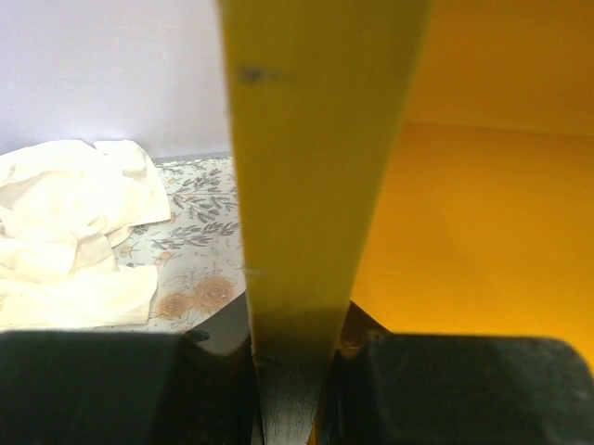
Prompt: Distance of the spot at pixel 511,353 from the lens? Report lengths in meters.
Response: The camera is separated from the spot at pixel 511,353 by 0.03 m.

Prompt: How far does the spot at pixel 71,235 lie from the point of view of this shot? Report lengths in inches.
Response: In camera coordinates, the spot at pixel 71,235 has a depth of 13 in.

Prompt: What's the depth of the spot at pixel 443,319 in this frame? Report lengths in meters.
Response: In this image, the depth of the spot at pixel 443,319 is roughly 0.16 m.

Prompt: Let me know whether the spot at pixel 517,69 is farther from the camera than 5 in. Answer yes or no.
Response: Yes.

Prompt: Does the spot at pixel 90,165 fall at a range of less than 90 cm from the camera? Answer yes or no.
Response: Yes.

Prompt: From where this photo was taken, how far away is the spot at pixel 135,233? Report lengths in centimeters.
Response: Measured from the camera, the spot at pixel 135,233 is 43 cm away.

